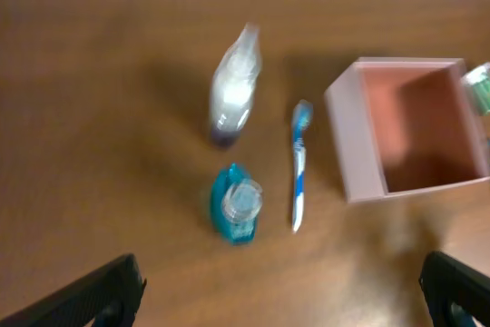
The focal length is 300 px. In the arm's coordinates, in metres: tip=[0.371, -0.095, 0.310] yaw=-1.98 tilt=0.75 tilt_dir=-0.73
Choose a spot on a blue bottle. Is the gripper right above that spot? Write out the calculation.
Blue bottle: at (232, 204)
Where the gripper would land: (215, 246)
Offset right in the image ≈ 0.000 m
Offset up in the image ≈ 0.037 m
Image right, in the arm's axes = (cos(yaw), sin(yaw)) = (cos(-1.98), sin(-1.98)) = (-0.398, -0.917)
Image up, in the arm's axes = (-sin(yaw), cos(yaw)) = (0.917, -0.398)
Move = offset right * image right + offset up * image up = 0.000 * (-0.398, -0.917) + 0.037 * (0.917, -0.398) = (0.034, -0.015) m
Target = tip + move = (0.371, -0.095) + (0.034, -0.015) = (0.405, -0.110) m
Distance to move = sqrt(0.034^2 + (-0.015)^2) = 0.037 m
Lined up (within 0.02 m)? 0.037 >= 0.02, so no
